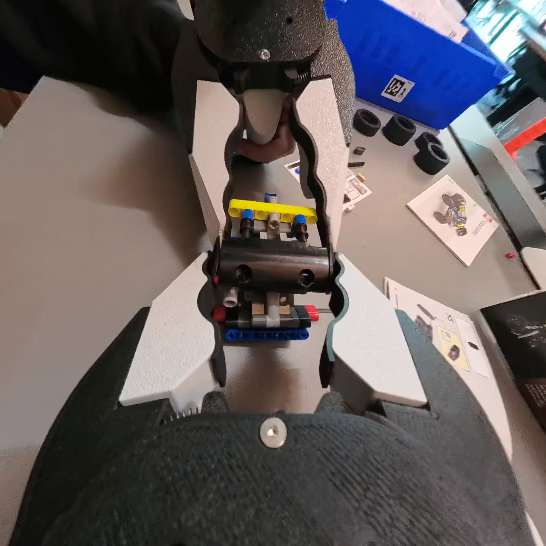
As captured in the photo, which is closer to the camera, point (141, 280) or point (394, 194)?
point (141, 280)

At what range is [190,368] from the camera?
0.218ft

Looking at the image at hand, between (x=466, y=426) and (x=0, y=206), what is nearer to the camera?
(x=466, y=426)

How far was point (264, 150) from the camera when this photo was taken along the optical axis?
19.0 centimetres

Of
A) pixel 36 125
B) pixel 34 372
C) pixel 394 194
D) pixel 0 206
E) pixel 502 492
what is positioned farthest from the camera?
pixel 394 194

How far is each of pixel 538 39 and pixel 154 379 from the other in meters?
2.46

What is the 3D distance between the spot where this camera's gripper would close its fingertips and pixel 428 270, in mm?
199

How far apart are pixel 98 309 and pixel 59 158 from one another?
127mm

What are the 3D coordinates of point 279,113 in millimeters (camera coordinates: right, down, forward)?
(4, -112, 161)

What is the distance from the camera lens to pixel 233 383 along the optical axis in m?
0.15

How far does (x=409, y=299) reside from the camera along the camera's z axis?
0.22 m

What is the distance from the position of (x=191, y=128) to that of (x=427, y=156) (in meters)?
0.35

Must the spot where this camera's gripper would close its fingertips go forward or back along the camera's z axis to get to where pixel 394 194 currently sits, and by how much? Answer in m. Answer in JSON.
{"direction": "forward", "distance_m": 0.143}

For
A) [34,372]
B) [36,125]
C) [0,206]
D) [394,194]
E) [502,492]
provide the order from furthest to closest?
[394,194]
[36,125]
[0,206]
[34,372]
[502,492]

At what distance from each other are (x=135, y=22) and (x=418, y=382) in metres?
0.28

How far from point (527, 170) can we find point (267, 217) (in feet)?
11.28

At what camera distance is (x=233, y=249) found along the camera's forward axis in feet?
0.38

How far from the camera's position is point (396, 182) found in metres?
0.31

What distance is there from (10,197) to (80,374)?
0.13 meters

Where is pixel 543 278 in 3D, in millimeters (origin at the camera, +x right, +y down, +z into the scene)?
(371, 7, 314)

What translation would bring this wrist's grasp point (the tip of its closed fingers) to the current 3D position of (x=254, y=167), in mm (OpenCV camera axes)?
(-19, -93, 82)

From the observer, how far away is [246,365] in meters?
0.15

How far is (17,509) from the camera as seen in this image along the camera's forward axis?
100 mm

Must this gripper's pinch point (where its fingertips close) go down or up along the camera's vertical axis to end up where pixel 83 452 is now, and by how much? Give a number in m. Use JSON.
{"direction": "down", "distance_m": 0.053}

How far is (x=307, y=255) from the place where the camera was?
0.392 ft

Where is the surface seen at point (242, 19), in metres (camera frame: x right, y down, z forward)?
(-0.016, -0.138, 0.125)

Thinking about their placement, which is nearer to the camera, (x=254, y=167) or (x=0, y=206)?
(x=0, y=206)
